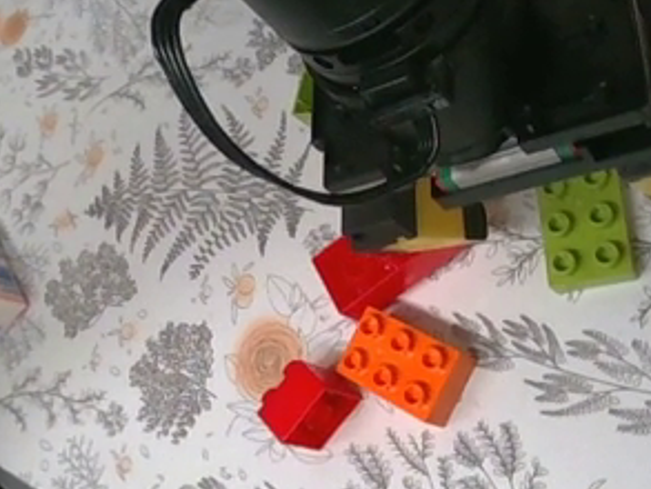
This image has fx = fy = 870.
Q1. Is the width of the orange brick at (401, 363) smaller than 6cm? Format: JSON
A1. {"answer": true}

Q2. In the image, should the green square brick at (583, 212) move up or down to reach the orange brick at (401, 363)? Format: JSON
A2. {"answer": "down"}

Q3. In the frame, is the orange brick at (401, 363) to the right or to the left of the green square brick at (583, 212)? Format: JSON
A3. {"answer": "left"}

